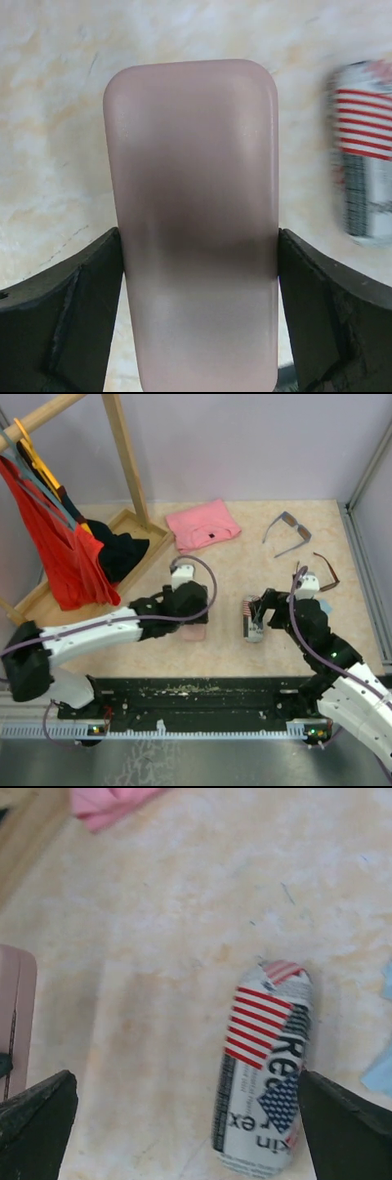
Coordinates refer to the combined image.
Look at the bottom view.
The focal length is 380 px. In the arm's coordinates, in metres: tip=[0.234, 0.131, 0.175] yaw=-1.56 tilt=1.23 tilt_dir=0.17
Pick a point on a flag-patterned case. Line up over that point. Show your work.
Flag-patterned case: at (263, 1072)
Spot straight below the gripper: (267, 1109)
Offset right in the image: about -0.002 m
Offset up in the image: about 0.024 m
Image right, in the arm's axes = (cos(yaw), sin(yaw)) = (cos(-1.56), sin(-1.56)) = (0.011, -1.000)
Image up, in the arm's axes = (-sin(yaw), cos(yaw)) = (1.000, 0.011)
Move = offset right * image right + offset up * image up = -0.002 * (0.011, -1.000) + 0.024 * (1.000, 0.011) = (0.024, 0.002) m
Target = tip + move = (0.234, 0.131) + (0.024, 0.002) = (0.258, 0.133) m
Length of the move = sqrt(0.024^2 + 0.002^2) = 0.024 m
Lined up before the move (within 0.02 m)? 0.024 >= 0.02, so no
